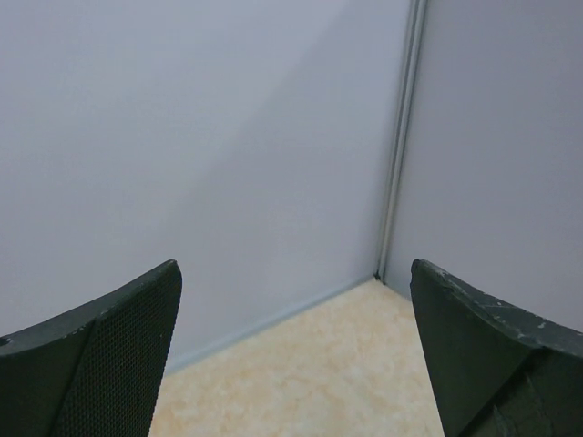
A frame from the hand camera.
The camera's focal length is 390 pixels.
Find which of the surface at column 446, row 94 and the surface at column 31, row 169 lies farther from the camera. surface at column 446, row 94
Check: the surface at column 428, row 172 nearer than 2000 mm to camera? yes
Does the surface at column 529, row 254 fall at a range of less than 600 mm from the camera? no
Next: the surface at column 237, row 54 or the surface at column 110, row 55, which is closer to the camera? surface at column 110, row 55
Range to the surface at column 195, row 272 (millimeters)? 811
